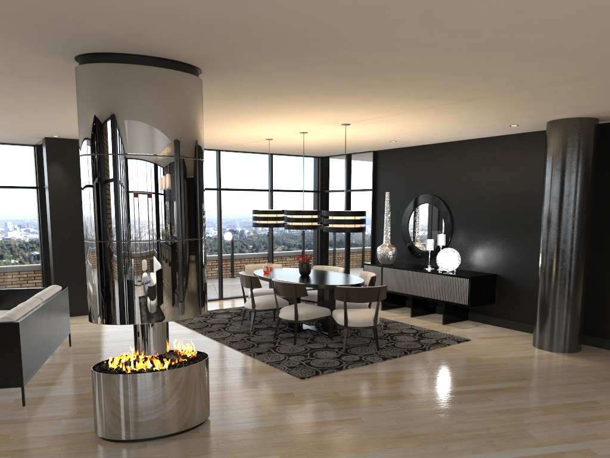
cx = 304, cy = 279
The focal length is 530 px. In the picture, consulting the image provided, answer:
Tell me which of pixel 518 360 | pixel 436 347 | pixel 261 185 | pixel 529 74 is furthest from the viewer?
pixel 261 185

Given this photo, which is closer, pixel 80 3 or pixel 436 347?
pixel 80 3

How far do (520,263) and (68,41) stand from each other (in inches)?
244

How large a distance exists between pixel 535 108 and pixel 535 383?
9.20 feet

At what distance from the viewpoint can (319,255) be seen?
10.9m

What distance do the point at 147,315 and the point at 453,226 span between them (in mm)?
5749

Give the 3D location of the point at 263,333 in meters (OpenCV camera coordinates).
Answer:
(-0.57, 0.74, 7.15)

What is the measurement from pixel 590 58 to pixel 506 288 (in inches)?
173

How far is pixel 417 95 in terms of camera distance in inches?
188

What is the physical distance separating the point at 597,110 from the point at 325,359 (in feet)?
12.9

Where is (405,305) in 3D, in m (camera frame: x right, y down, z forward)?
(1.76, 0.45, 9.16)

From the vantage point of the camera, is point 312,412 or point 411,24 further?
point 312,412

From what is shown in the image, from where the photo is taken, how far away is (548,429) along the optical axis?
13.6 ft

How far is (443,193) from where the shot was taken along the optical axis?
8343mm

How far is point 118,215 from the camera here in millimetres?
3630

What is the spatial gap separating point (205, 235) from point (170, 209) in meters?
0.41

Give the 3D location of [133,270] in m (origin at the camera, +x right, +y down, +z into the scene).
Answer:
(-1.21, -0.06, 3.70)

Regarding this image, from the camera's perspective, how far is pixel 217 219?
31.6 ft

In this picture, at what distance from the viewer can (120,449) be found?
378cm

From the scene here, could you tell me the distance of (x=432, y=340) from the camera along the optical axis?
683 cm

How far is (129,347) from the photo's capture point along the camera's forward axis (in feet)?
13.7

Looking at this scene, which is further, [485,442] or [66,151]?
[66,151]

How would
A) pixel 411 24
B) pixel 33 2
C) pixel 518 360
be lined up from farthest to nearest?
1. pixel 518 360
2. pixel 411 24
3. pixel 33 2
